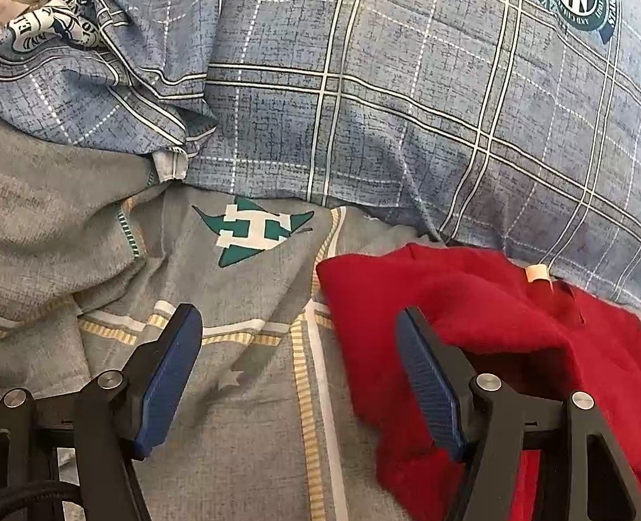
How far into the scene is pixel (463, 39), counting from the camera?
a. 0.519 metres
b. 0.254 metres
b. 0.254 metres
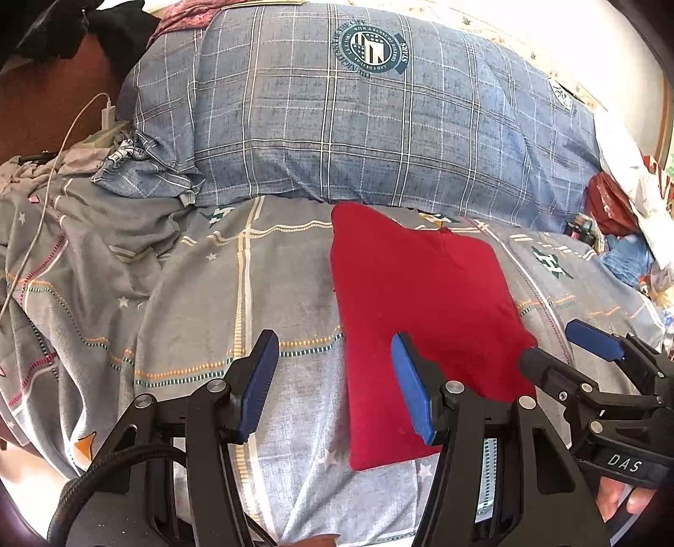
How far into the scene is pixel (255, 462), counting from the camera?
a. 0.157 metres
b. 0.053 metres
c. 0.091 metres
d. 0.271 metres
a. 0.157 metres
